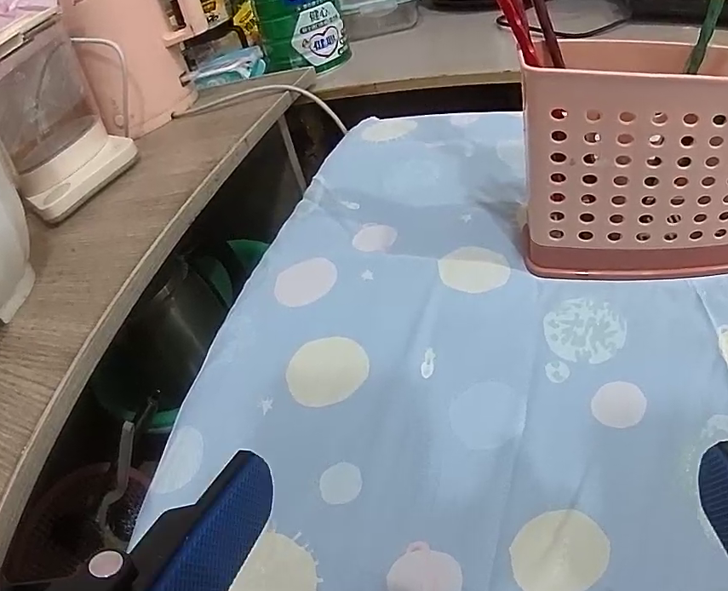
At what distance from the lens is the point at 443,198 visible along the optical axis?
16.40 inches

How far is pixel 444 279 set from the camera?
348 mm

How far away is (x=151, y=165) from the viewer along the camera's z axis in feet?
1.77

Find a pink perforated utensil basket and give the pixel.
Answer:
[655,186]

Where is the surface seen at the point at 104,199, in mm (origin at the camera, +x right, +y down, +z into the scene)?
(-286, -100, 513)

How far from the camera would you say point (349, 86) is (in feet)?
2.09

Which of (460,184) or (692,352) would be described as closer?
(692,352)

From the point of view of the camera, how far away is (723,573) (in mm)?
170

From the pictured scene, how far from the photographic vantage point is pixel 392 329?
0.33 metres

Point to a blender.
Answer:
[54,127]

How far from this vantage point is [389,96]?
2.087 feet

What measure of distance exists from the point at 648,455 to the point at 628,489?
0.072ft

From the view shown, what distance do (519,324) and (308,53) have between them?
53.6cm

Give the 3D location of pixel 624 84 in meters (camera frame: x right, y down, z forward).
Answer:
(0.129, -0.111, 0.230)

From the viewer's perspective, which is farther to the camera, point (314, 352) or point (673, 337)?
point (314, 352)

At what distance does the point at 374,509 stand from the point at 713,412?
186 millimetres

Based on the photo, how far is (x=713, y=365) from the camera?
0.811 feet

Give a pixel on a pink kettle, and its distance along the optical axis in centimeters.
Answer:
(135, 33), 56.2 centimeters

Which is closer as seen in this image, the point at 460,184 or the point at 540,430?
the point at 540,430

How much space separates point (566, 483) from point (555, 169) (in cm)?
17.5
